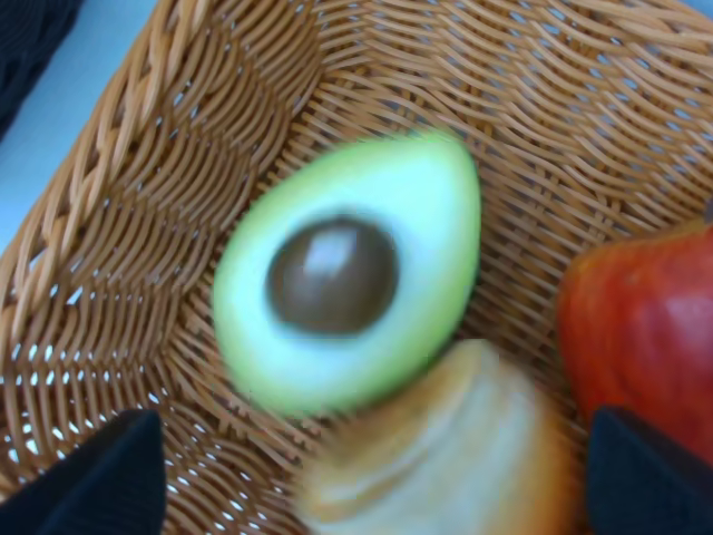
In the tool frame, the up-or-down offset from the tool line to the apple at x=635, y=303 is 1.0 cm up.
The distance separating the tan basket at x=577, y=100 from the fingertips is 12.7 cm.
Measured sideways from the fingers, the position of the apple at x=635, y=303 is 5.8 cm right.
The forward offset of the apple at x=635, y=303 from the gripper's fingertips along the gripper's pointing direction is 3.8 cm.
